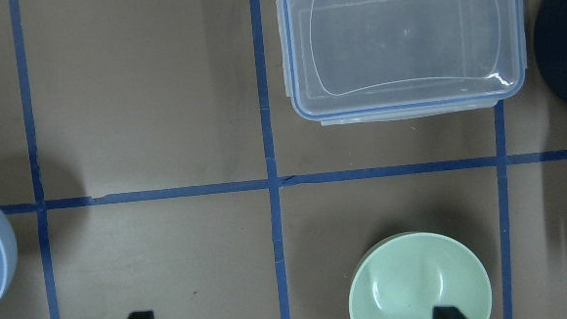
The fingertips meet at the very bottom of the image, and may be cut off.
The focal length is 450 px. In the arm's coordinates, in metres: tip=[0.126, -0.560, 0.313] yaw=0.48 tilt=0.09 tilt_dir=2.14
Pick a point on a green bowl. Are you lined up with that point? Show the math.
Green bowl: pixel (413, 272)
Spot straight below the gripper: (272, 202)
Error right in the image ≈ 0.146 m
Error up in the image ≈ -0.076 m
Image right, in the arm's axes = (cos(yaw), sin(yaw)) = (cos(0.48), sin(0.48)) = (0.887, 0.462)
Image up, in the arm's axes = (-sin(yaw), cos(yaw)) = (-0.462, 0.887)
Move = error right * image right + error up * image up = 0.146 * (0.887, 0.462) + (-0.076) * (-0.462, 0.887) = (0.165, 0.000) m
New position = tip + move = (0.126, -0.560) + (0.165, 0.000) = (0.291, -0.560) m
Length of the move = sqrt(0.165^2 + 0.000^2) = 0.165 m
Lined up (within 0.02 m)? 0.165 >= 0.02, so no
